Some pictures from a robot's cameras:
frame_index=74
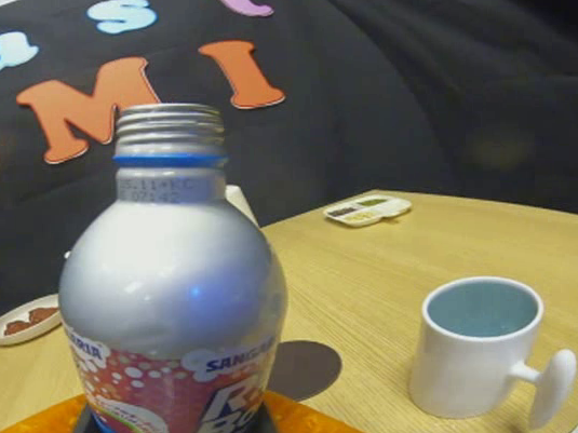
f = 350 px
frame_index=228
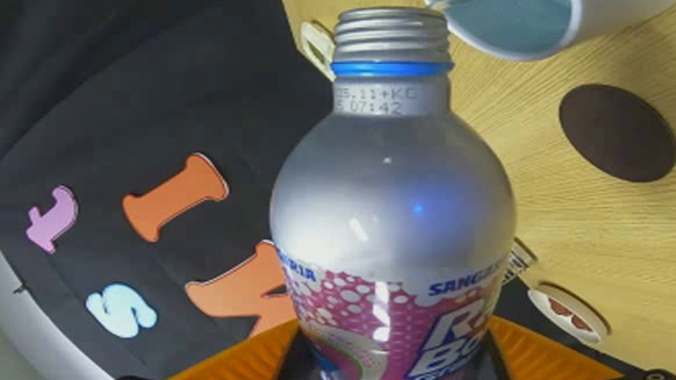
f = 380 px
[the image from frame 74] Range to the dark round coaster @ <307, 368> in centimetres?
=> 28.7 centimetres
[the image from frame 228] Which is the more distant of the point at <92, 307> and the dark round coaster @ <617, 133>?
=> the point at <92, 307>
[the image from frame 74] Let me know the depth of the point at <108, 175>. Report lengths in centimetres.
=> 77.5 centimetres
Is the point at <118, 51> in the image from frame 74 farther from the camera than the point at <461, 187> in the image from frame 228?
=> yes
